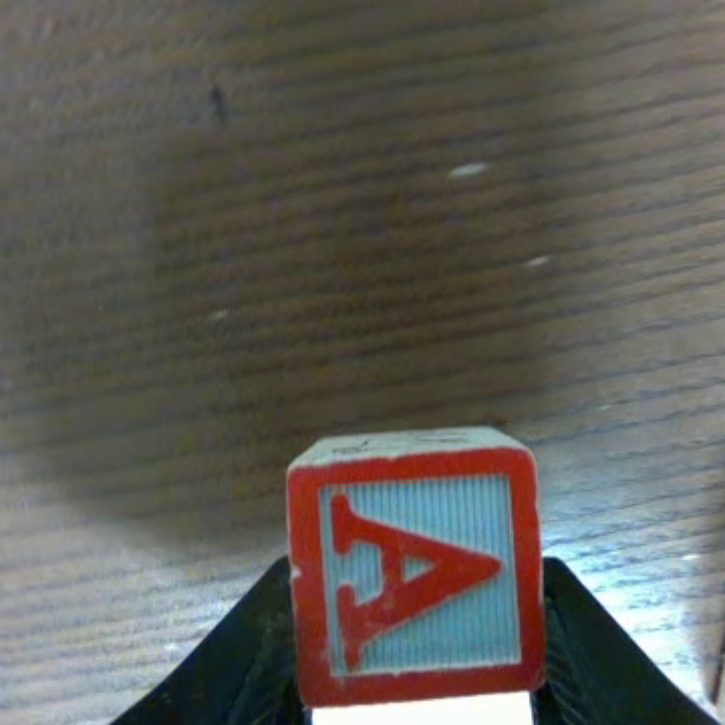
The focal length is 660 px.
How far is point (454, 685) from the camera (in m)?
0.076
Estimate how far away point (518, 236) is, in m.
0.102
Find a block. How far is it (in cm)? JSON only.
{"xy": [415, 554], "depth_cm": 7.7}
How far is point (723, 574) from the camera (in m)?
0.115
